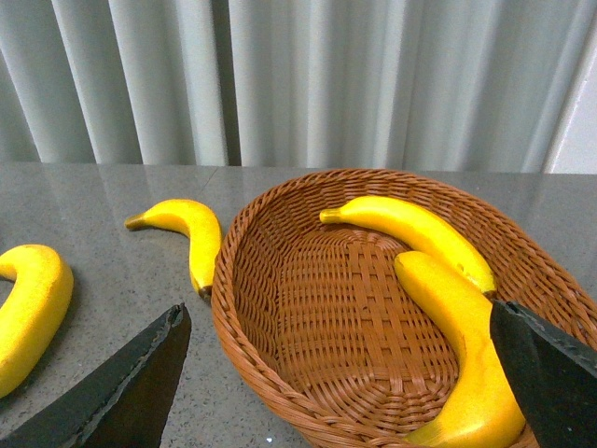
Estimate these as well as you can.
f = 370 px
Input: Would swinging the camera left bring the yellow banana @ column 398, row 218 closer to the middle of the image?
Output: no
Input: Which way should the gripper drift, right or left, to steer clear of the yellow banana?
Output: left
